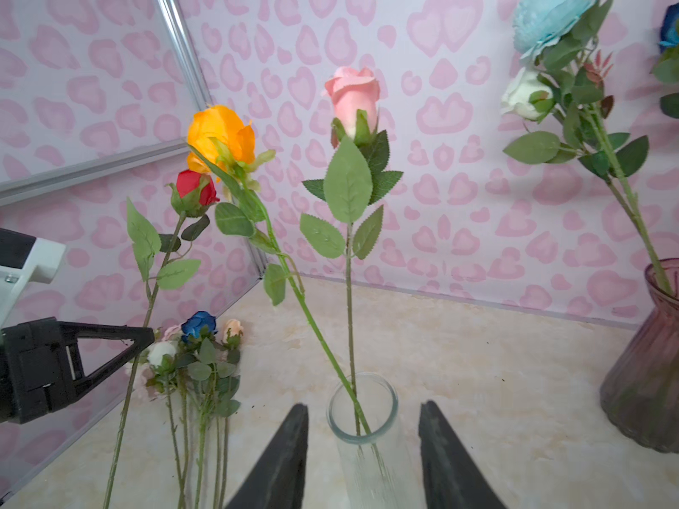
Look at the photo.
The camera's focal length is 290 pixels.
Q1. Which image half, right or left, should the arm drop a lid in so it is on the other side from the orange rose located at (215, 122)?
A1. Right

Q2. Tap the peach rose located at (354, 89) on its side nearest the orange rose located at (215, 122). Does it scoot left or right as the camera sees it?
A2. Right

